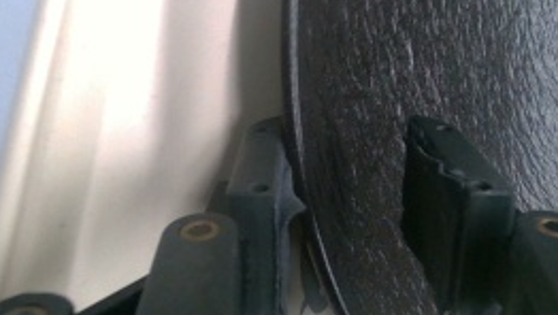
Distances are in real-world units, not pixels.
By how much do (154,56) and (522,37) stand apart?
173 millimetres

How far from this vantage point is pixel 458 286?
73mm

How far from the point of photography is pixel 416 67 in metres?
0.145

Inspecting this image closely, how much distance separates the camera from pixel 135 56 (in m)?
0.092

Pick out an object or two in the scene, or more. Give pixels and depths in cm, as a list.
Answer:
- plate (433,30): 15.6 cm

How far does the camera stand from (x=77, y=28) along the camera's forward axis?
85mm

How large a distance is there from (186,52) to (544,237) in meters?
0.076

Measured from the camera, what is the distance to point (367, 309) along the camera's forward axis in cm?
11.1

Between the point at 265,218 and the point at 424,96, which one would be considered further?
the point at 424,96

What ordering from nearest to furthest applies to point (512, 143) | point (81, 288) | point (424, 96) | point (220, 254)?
point (220, 254), point (81, 288), point (424, 96), point (512, 143)

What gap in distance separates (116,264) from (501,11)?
0.176 meters

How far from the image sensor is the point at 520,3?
196mm

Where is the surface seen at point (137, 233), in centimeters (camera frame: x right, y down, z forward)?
(-2.8, 1.5, 9.4)

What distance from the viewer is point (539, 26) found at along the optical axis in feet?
0.680

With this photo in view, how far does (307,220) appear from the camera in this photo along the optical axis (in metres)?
0.093

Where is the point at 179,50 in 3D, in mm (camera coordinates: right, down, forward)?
(-21, -23, 99)

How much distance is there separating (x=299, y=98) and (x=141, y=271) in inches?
1.83

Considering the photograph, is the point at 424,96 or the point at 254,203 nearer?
the point at 254,203
